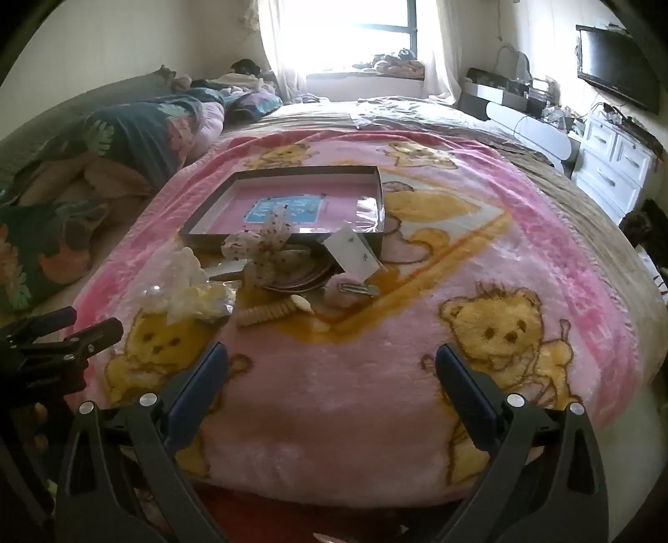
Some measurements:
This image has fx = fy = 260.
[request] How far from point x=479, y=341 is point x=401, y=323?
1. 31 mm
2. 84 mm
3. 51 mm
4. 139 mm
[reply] 2. 84 mm
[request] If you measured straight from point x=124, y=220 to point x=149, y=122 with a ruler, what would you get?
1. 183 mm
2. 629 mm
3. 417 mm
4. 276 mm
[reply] 4. 276 mm
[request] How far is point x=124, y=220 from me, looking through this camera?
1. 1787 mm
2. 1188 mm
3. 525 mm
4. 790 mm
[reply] 3. 525 mm
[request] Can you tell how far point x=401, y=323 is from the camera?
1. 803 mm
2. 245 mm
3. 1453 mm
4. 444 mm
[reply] 2. 245 mm
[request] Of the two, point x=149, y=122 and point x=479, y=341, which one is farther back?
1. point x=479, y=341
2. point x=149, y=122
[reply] 2. point x=149, y=122
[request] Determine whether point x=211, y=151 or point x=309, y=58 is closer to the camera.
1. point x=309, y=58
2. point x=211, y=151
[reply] 2. point x=211, y=151
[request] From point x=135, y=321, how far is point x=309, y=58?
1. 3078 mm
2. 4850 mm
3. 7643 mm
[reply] 1. 3078 mm
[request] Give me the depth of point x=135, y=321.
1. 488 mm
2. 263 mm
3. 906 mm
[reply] 2. 263 mm
